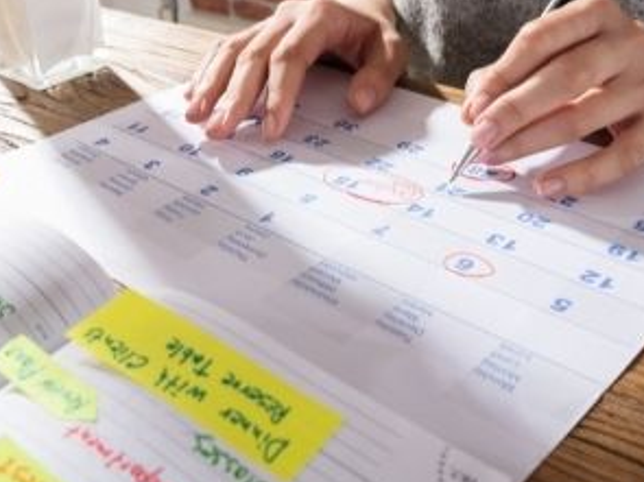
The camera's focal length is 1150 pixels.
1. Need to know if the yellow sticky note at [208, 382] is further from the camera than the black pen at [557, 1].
no
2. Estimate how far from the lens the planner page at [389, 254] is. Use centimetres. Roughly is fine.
50 cm
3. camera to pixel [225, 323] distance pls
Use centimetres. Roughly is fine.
46 cm
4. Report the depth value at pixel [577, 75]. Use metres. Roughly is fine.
0.55 m
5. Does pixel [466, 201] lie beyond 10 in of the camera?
yes
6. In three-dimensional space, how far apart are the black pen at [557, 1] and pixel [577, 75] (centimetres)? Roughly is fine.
7 cm
